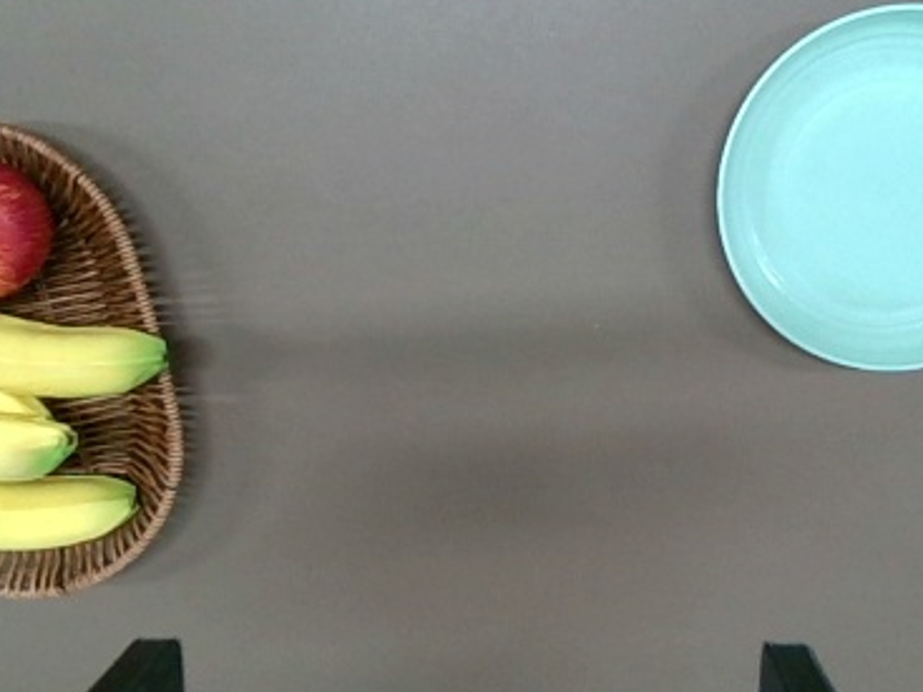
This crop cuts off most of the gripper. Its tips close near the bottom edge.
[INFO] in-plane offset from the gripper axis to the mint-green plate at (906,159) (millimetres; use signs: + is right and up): 213, 104
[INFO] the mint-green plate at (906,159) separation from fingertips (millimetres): 447
